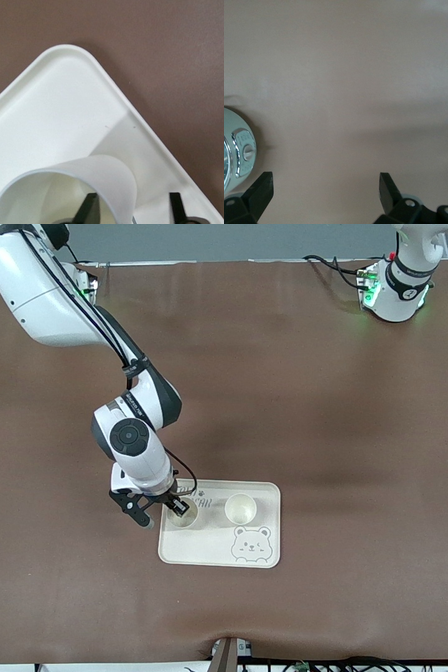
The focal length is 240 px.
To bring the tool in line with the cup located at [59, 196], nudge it left.
